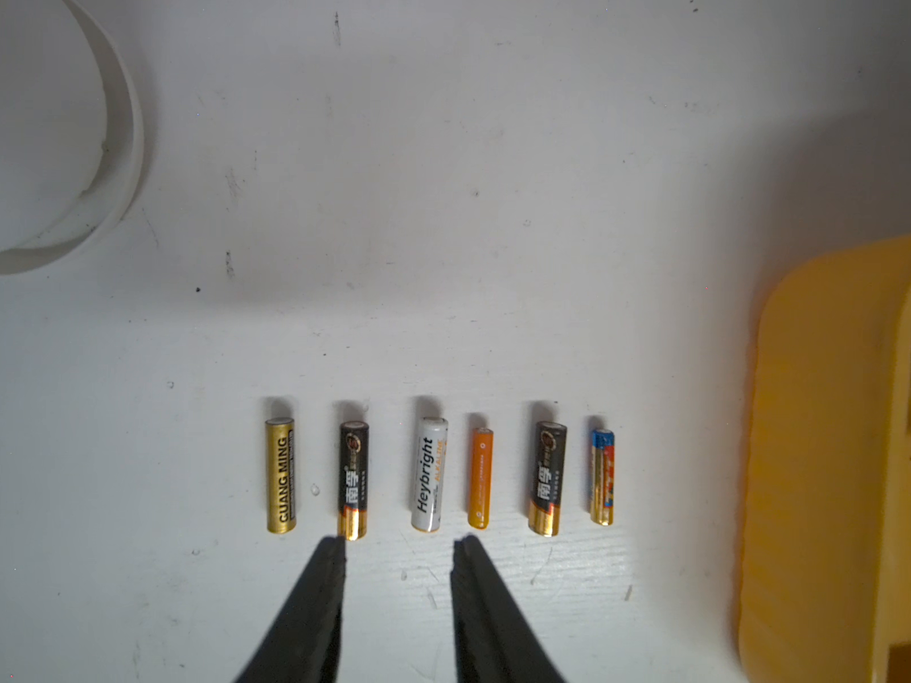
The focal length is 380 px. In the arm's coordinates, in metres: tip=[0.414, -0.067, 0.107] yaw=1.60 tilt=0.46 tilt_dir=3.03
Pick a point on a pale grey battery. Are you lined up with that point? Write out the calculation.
Pale grey battery: at (431, 425)
Spot straight below the gripper: (389, 442)
Gap right in the image ≈ 0.019 m
Gap up in the image ≈ 0.010 m
Image right, in the arm's axes = (cos(yaw), sin(yaw)) = (cos(1.60), sin(1.60)) = (-0.029, 1.000)
Image up, in the arm's axes = (-sin(yaw), cos(yaw)) = (-1.000, -0.029)
Move = gap right · image right + gap up · image up = 0.019 · (-0.029, 1.000) + 0.010 · (-1.000, -0.029) = (-0.011, 0.019) m
Goal = tip + move = (0.414, -0.067) + (-0.011, 0.019) = (0.403, -0.048) m
Distance to move = √((-0.011)² + 0.019²) = 0.022 m
Lined up (within 0.02 m)? 0.022 ≥ 0.02, so no
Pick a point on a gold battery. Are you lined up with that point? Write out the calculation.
Gold battery: at (279, 428)
Spot straight below the gripper: (389, 442)
Gap right in the image ≈ -0.051 m
Gap up in the image ≈ 0.010 m
Image right, in the arm's axes = (cos(yaw), sin(yaw)) = (cos(1.60), sin(1.60)) = (-0.029, 1.000)
Image up, in the arm's axes = (-sin(yaw), cos(yaw)) = (-1.000, -0.029)
Move = gap right · image right + gap up · image up = -0.051 · (-0.029, 1.000) + 0.010 · (-1.000, -0.029) = (-0.009, -0.051) m
Goal = tip + move = (0.414, -0.067) + (-0.009, -0.051) = (0.405, -0.118) m
Distance to move = √((-0.009)² + (-0.051)²) = 0.052 m
Lined up (within 0.02 m)? 0.052 ≥ 0.02, so no
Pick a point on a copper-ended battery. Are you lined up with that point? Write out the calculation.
Copper-ended battery: at (545, 496)
Spot straight below the gripper: (389, 442)
Gap right in the image ≈ 0.073 m
Gap up in the image ≈ -0.022 m
Image right, in the arm's axes = (cos(yaw), sin(yaw)) = (cos(1.60), sin(1.60)) = (-0.029, 1.000)
Image up, in the arm's axes = (-sin(yaw), cos(yaw)) = (-1.000, -0.029)
Move = gap right · image right + gap up · image up = 0.073 · (-0.029, 1.000) + (-0.022) · (-1.000, -0.029) = (0.020, 0.074) m
Goal = tip + move = (0.414, -0.067) + (0.020, 0.074) = (0.434, 0.007) m
Distance to move = √(0.020² + 0.074²) = 0.077 m
Lined up (within 0.02 m)? 0.077 ≥ 0.02, so no
